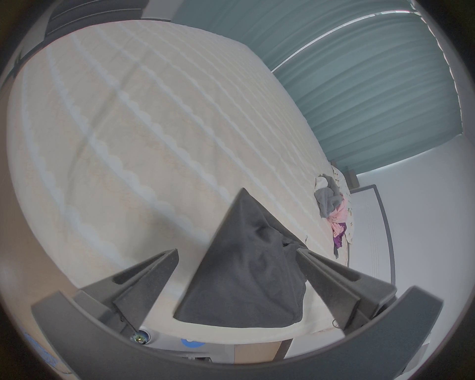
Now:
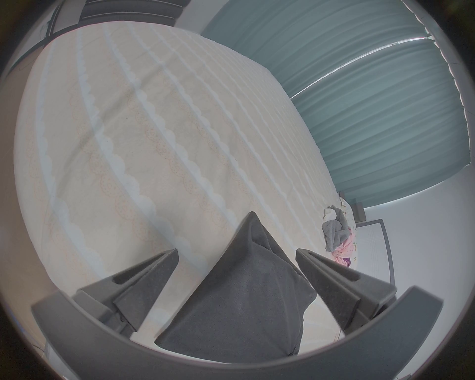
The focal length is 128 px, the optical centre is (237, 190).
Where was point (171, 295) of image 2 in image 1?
[181, 268]
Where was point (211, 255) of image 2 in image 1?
[210, 228]
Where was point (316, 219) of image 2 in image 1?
[308, 188]
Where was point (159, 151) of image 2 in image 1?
[150, 144]
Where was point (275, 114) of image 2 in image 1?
[257, 90]
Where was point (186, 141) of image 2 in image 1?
[173, 130]
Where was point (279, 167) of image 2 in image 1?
[265, 142]
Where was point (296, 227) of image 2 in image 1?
[288, 196]
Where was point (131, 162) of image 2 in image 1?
[127, 158]
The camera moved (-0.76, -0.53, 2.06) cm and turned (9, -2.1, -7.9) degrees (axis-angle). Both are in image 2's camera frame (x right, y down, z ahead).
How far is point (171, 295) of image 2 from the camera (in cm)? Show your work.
Match in image 1: (181, 268)
Lens distortion: too large to triangulate
Depth by eye ≈ 10.2 cm
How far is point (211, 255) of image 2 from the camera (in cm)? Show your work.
Match in image 1: (210, 228)
Lens distortion: too large to triangulate
Depth by eye ≈ 14.8 cm
